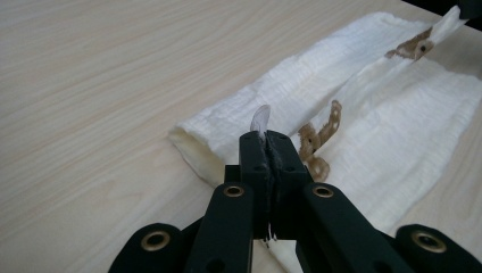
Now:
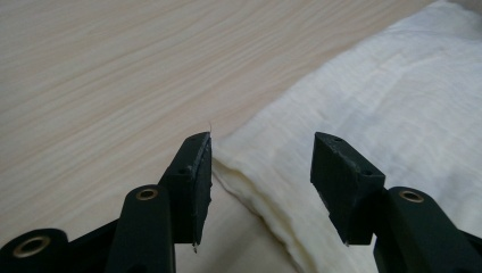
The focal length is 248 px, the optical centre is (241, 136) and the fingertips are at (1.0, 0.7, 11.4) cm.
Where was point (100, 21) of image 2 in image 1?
[94, 36]
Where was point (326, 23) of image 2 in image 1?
[291, 42]
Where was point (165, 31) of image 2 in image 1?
[152, 47]
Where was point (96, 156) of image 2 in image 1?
[92, 150]
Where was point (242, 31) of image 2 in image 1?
[219, 48]
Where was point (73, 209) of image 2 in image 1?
[73, 193]
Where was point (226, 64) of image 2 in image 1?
[205, 76]
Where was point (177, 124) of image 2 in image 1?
[162, 125]
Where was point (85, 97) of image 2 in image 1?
[82, 102]
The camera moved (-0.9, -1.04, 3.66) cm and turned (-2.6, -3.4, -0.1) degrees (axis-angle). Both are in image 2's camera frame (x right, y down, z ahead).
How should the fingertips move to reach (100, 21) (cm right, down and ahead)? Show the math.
In image 1: (94, 36)
Lens distortion: small
Corrected for the turn = (94, 36) rotated by (2.6, 3.4, 0.1) degrees = (111, 26)
Shift in x = 111 - 100 = 11 px
Pixels from centre = 111 - 241 = -130 px
Depth = (focal length * move right - pixels from centre * move ahead) / shift = (248 * (-0.9) - (-130) * 3.66) / 11 = (-223.2 - (-475.8)) / 11 = 252.6 / 11 = 23.0 cm
Right of the camera ≈ -13.2 cm
Down from the camera ≈ -10.9 cm
Offset = (right, down, depth) - fingertips = (-13.2, -10.9, 23.0) - (1.0, 0.7, 11.4) = (-14.2, -11.6, 11.6) cm
Between the fingers? no
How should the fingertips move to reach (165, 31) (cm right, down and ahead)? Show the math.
In image 1: (152, 47)
Lens distortion: small
Corrected for the turn = (152, 47) rotated by (2.6, 3.4, 0.1) degrees = (167, 36)
Shift in y = 36 - 31 = 5 px, too small to triangulate
Depth ≈ 23.2 cm
Right of the camera ≈ -7.1 cm
Down from the camera ≈ -10.0 cm
Offset = (right, down, depth) - fingertips = (-7.1, -10.0, 23.2) - (1.0, 0.7, 11.4) = (-8.1, -10.7, 11.8) cm
Between the fingers? no
